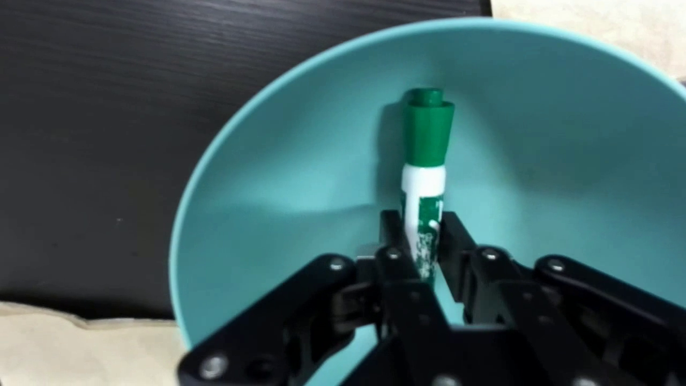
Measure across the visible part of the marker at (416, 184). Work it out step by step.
Physical size ≈ 1.6 cm
Edges: (401, 183), (444, 188)
Apparent size = sqrt((444 - 401)^2 + (188 - 183)^2) = 43 px
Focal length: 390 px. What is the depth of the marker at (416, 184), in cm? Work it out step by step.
Depth = focal length * physical size / apparent size = 390 * 1.6 / 43 = 14.5 cm
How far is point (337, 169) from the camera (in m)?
0.16
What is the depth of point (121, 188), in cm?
18.6
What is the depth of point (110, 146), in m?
0.18
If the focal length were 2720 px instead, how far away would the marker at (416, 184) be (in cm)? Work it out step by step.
Depth = focal length * physical size / apparent size = 2720 * 1.6 / 43 = 101.2 cm
